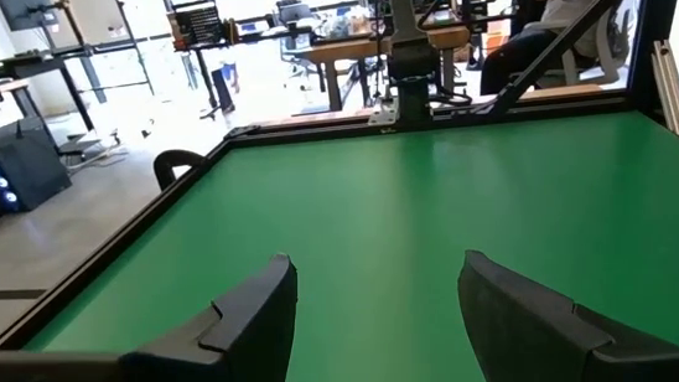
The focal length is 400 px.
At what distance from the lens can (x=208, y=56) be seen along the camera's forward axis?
4255mm

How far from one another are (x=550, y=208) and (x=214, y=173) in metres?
0.546

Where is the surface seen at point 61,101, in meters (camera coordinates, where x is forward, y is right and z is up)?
(4.618, -3.210, 1.034)

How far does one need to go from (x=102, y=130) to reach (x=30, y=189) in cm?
154.4

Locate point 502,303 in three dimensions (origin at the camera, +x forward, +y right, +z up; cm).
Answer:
(8.1, 3.3, -2.3)

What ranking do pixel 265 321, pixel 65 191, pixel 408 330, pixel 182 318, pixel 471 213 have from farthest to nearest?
pixel 65 191 > pixel 471 213 > pixel 182 318 > pixel 408 330 > pixel 265 321

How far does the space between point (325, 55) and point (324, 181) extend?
5.815 feet

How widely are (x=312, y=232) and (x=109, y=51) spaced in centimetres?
490.8

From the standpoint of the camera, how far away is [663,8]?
0.619m

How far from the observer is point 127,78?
4701 millimetres

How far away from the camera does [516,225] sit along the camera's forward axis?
440mm

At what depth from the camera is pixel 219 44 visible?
377.8cm

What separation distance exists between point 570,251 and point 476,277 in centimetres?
35.5

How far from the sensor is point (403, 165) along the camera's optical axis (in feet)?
2.054

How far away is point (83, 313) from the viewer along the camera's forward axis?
1.379ft

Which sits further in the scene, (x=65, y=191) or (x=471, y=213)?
(x=65, y=191)

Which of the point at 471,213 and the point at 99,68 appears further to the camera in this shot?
the point at 99,68

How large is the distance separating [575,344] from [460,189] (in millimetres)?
489

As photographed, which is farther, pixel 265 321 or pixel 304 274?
pixel 304 274

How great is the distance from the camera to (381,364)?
0.305 meters

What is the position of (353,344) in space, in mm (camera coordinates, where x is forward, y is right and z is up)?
(327, 12, -127)

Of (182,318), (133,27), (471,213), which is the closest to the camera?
(182,318)

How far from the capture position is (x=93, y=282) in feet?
1.543
